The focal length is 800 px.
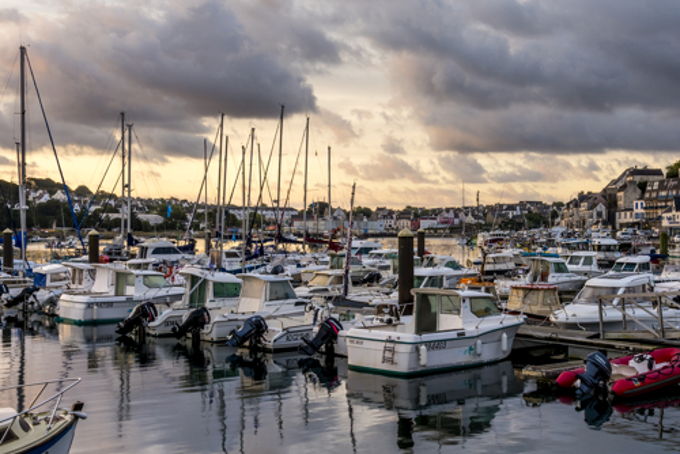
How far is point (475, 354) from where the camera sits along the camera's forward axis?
26.4m

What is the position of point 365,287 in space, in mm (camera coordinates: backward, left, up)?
(-48280, -1563, -3668)

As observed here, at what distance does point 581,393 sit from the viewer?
21.8 m

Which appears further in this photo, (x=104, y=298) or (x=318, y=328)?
(x=104, y=298)

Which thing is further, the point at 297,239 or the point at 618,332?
the point at 297,239

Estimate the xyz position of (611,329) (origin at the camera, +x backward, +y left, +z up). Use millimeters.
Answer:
(-31303, -10780, -4089)

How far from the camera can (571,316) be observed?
31.8 meters

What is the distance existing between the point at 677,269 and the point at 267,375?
157 feet

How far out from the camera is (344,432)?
62.7ft

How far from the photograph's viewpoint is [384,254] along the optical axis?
225 feet

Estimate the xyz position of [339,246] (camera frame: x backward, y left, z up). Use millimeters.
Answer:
(-72281, -6, -1805)

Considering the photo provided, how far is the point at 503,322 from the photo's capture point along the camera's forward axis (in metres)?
27.4

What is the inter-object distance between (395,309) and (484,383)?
4.42 meters

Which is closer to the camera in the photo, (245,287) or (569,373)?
(569,373)

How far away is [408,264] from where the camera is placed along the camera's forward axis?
33.6 meters

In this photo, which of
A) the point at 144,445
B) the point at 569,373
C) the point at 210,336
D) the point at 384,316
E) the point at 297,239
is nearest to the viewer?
the point at 144,445

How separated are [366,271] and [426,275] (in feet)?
45.3

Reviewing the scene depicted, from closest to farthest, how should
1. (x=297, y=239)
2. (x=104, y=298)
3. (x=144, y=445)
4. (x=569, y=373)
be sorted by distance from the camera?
(x=144, y=445)
(x=569, y=373)
(x=104, y=298)
(x=297, y=239)

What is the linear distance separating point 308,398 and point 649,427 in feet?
30.4

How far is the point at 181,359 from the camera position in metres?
29.9

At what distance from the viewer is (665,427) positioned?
748 inches

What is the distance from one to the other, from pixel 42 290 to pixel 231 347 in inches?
738

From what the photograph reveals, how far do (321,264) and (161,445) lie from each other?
42.6m
